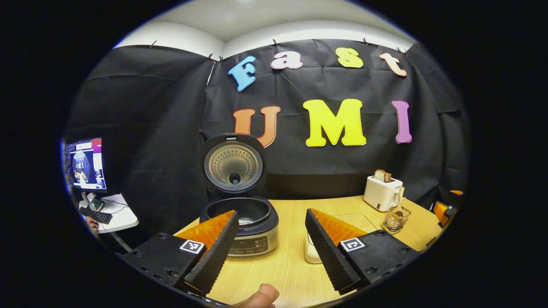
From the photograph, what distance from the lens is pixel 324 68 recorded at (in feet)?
2.006

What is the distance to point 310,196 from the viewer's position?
71.9 centimetres

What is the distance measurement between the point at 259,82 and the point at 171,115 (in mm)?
650

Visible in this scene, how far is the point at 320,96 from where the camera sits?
25.23 inches

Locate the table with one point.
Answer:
[283,265]

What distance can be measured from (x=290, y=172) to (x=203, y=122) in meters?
0.718

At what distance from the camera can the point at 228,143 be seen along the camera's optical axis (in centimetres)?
37.1

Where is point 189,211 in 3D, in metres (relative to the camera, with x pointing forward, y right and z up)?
(0.739, -0.590, -0.448)

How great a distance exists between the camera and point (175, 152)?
72.1cm

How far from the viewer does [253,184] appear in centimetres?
43.6

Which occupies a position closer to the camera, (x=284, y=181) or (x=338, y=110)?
(x=338, y=110)

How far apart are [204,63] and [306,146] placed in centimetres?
119.0

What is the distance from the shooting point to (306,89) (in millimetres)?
669

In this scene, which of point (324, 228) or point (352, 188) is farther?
point (352, 188)

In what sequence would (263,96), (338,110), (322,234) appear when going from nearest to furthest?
(322,234)
(338,110)
(263,96)

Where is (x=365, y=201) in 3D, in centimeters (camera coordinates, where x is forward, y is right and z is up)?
(55.5, 48.5, -27.5)

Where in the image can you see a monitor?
(84, 164)

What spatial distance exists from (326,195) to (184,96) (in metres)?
1.202

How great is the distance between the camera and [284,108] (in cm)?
73.5
